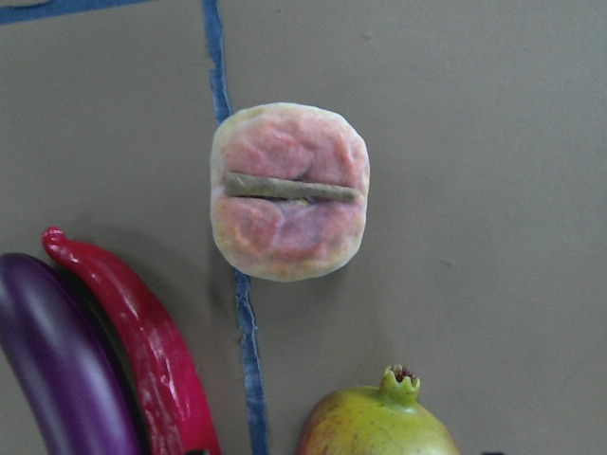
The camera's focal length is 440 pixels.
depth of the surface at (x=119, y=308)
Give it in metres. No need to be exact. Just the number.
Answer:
0.21
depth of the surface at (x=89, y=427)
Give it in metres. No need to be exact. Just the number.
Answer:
0.20
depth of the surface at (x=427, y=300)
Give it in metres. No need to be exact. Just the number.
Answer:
0.23
